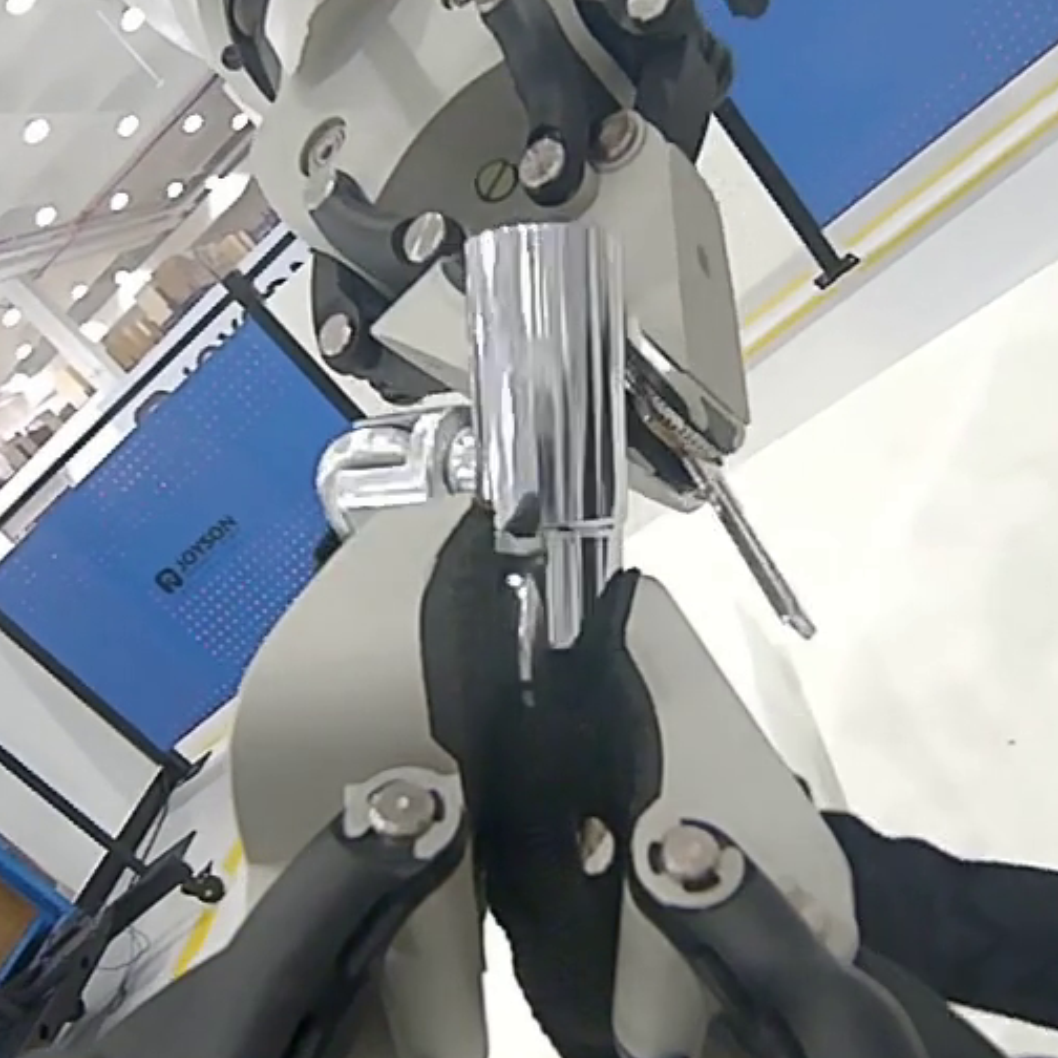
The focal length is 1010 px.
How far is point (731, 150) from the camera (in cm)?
291.3
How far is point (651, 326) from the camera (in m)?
0.143
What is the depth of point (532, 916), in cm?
11.5
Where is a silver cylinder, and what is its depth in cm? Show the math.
Location: (551, 362)
Edge pixels: (541, 224), (565, 647)
Size in pixels = sqrt((565 - 541)**2 + (647 - 224)**2) = 424 px
True size ~ 4.8 cm
Depth = focal length * true size / size in pixels = 1010 * 4.8 / 424 = 11.4 cm
